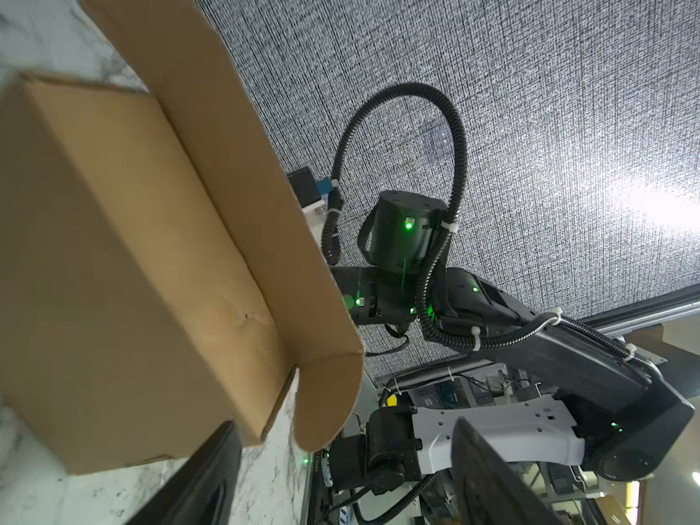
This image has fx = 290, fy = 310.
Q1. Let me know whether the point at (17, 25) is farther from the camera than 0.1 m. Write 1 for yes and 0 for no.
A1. 1

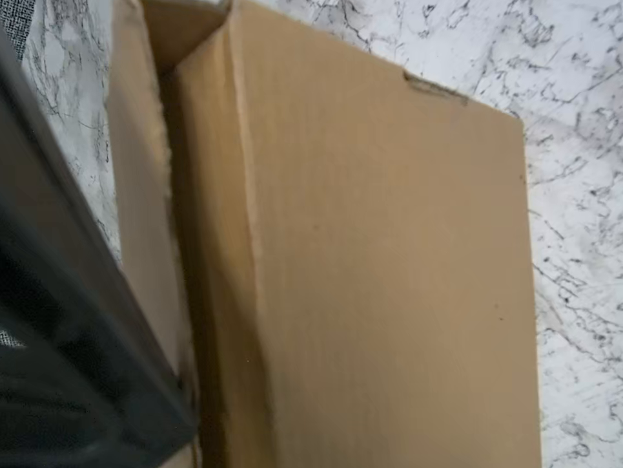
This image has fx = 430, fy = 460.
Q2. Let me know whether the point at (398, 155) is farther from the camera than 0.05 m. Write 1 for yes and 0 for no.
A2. 1

